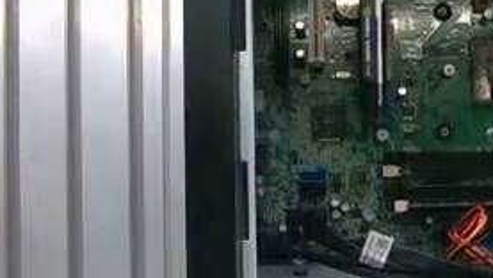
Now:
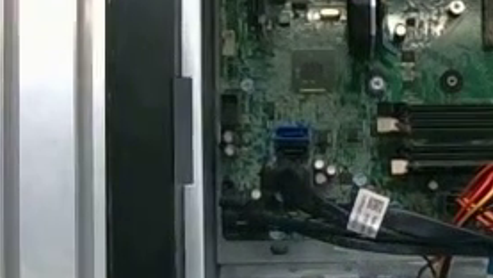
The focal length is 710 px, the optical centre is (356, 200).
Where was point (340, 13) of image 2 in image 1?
[352, 75]
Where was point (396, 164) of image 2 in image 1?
[398, 204]
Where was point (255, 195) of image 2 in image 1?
[281, 228]
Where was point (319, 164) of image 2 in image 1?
[335, 203]
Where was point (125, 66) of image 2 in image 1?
[200, 154]
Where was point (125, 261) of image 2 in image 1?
out of view
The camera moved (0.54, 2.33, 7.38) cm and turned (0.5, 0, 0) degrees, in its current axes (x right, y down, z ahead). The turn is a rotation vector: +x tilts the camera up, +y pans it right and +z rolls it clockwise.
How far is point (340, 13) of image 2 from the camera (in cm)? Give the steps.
Match in image 1: (352, 75)
Lens distortion: small
Corrected for the turn = (352, 75) rotated by (-0.5, 0, 0) degrees = (352, 81)
Disparity in y = 81 - 13 = 68 px
Pixels from centre = 81 - 200 = -119 px
Depth = (focal length × move down - pixels from centre × move ahead) / disparity = (710 × 2.33 - (-119) × 7.38) / 68 = (1654.3 - (-878.22)) / 68 = 2532.52 / 68 = 37.2 cm
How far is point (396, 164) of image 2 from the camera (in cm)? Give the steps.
Match in image 1: (398, 204)
Lens distortion: small
Corrected for the turn = (398, 204) rotated by (-0.5, 0, 0) degrees = (398, 210)
Disparity in y = 210 - 164 = 46 px
Pixels from centre = 210 - 200 = 10 px
Depth = (focal length × move down - pixels from centre × move ahead) / disparity = (710 × 2.33 - 10 × 7.38) / 46 = (1654.3 - 73.8) / 46 = 1580.5 / 46 = 34.4 cm
